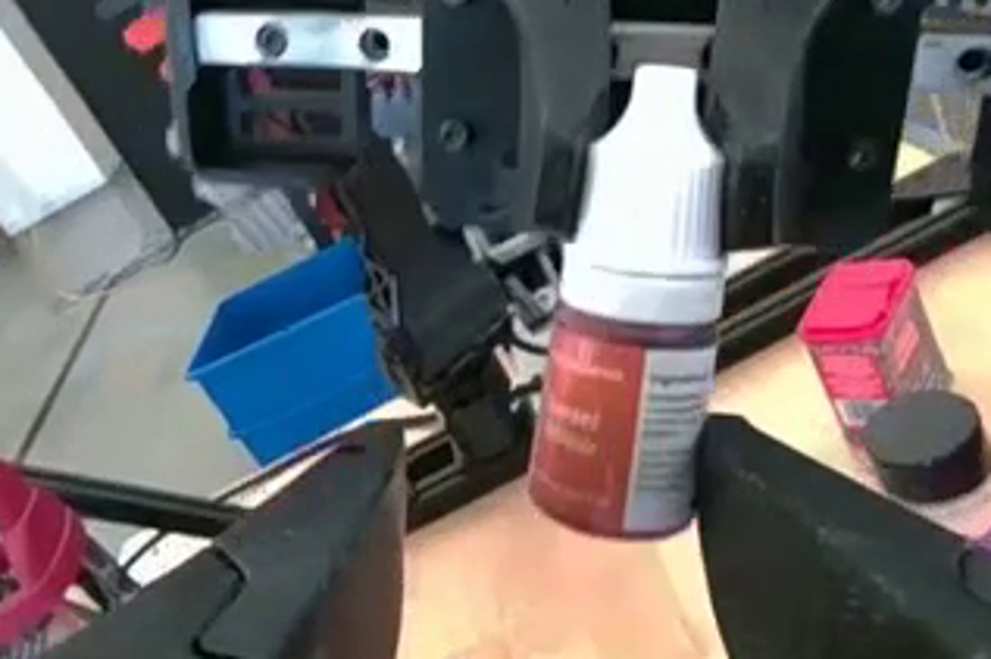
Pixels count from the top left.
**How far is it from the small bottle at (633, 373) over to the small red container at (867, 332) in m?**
0.453 meters

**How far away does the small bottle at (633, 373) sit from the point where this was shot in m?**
0.103 meters

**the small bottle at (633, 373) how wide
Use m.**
0.016 meters

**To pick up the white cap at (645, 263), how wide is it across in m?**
0.014 meters

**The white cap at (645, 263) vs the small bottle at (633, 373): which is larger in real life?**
The small bottle

